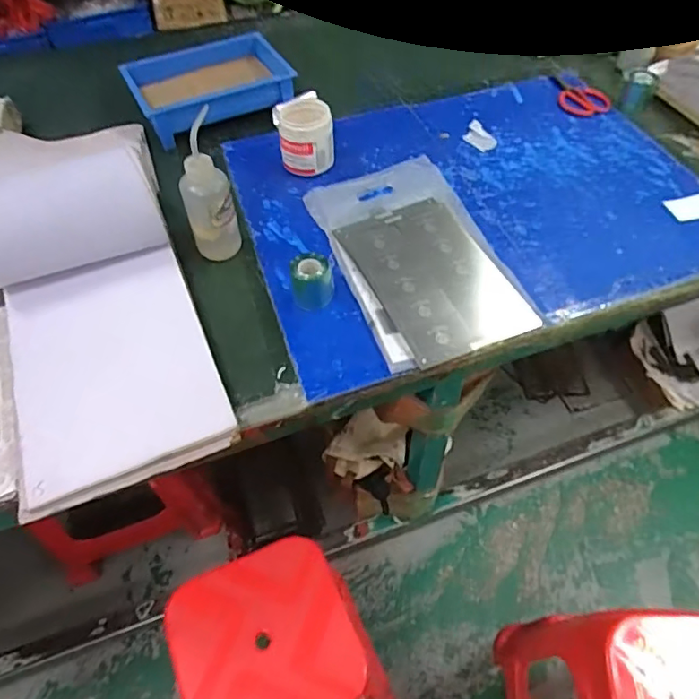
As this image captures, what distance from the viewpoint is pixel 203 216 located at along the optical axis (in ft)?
2.763

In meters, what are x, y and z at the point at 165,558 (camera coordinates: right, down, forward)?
(-0.474, 0.539, 1.421)

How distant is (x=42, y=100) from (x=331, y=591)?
134.9 centimetres

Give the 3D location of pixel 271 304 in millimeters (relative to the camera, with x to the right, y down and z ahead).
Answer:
(-121, -70, 855)

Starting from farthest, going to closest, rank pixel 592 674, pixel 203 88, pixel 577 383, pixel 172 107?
pixel 577 383 → pixel 203 88 → pixel 172 107 → pixel 592 674

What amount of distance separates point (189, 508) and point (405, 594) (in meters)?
0.583

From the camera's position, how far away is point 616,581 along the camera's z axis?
1.336 m

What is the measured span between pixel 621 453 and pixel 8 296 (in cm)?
149.0

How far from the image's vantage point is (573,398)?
1.642 metres

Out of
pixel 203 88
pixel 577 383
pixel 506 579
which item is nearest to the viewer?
pixel 203 88

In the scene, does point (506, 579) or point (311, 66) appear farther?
point (506, 579)

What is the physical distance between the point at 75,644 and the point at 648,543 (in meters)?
1.390

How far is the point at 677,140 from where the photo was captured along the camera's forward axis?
1.085m

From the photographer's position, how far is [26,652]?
1.208 metres

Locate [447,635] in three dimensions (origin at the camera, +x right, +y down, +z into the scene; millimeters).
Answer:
(228, 665, 1283)

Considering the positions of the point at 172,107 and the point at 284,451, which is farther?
the point at 284,451

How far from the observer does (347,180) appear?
3.393 ft

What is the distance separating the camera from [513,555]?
4.534 ft

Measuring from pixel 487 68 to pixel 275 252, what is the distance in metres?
0.713

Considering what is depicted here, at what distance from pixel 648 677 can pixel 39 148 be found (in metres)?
1.373

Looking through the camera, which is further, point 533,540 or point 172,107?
point 533,540

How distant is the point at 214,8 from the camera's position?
2.481 m

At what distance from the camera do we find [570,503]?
4.757 feet
